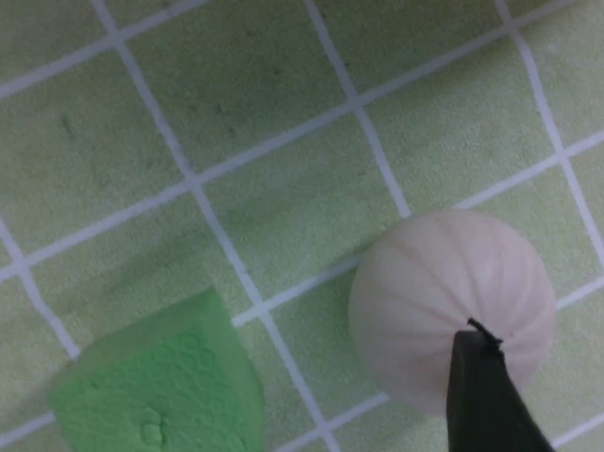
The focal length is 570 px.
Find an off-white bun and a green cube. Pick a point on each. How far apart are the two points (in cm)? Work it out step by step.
Off-white bun: pixel (450, 270), depth ~ 13.4 cm
Green cube: pixel (158, 391), depth ~ 12.2 cm
Difference across the image ~ 6.9 cm
Depth difference = 13.4 - 12.2 = 1.2 cm
Distance = sqrt(difference across the image**2 + depth difference**2) = sqrt(6.9**2 + 1.2**2) = 7.0 cm
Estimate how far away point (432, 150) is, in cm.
15.9
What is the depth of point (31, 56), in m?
0.143
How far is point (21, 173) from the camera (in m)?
0.145
